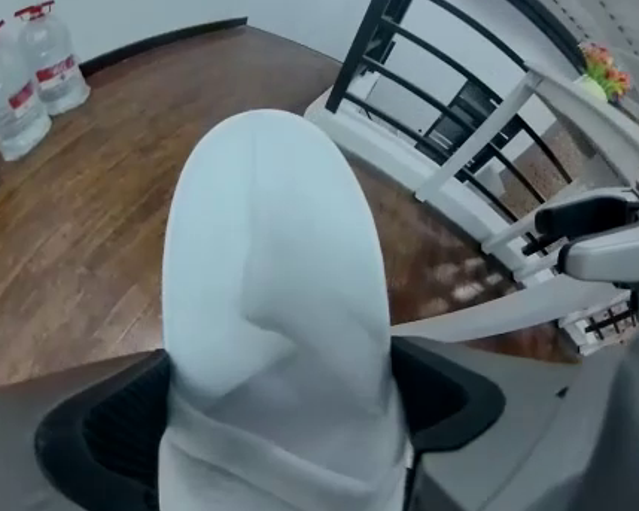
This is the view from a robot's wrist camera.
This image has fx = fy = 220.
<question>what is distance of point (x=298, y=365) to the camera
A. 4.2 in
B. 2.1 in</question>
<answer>A</answer>
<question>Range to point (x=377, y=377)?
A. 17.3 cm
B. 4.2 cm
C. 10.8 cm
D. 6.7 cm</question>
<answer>C</answer>
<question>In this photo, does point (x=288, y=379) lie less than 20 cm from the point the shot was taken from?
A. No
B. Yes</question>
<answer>B</answer>
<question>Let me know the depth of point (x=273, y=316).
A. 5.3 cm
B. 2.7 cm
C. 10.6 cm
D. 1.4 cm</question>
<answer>C</answer>
